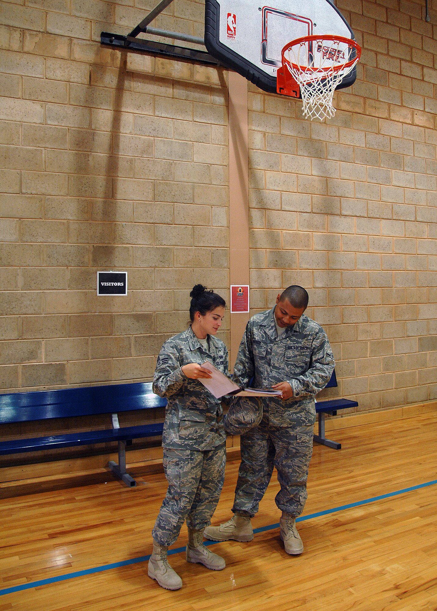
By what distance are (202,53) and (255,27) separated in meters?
0.99

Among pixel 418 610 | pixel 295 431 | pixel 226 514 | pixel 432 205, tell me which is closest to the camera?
pixel 418 610

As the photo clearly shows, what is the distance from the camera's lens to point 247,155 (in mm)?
4988

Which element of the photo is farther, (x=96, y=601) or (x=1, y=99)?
(x=1, y=99)

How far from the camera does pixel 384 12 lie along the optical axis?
5.89 metres

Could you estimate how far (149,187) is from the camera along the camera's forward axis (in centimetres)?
449

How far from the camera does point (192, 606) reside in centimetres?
229

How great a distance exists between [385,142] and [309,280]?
80.2 inches

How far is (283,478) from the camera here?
2.82m

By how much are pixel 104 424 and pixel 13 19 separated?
3.46 meters

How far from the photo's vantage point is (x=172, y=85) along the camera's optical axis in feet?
15.1

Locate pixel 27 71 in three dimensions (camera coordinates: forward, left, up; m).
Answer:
(4.03, 1.58, 1.94)

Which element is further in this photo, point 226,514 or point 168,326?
point 168,326

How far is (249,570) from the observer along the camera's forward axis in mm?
2613

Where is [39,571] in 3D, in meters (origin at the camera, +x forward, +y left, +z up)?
(2.63, 0.96, -1.43)

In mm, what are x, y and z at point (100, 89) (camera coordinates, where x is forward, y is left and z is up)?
(4289, 1037, 1897)

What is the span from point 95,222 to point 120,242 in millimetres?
276

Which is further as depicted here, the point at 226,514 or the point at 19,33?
the point at 19,33

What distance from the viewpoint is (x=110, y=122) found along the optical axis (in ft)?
14.2

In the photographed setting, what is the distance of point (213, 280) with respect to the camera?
4777 millimetres

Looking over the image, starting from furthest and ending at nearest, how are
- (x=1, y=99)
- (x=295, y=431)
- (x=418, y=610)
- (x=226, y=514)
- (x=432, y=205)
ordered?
(x=432, y=205) → (x=1, y=99) → (x=226, y=514) → (x=295, y=431) → (x=418, y=610)

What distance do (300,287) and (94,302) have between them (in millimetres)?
2231

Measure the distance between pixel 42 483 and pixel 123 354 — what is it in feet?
4.02
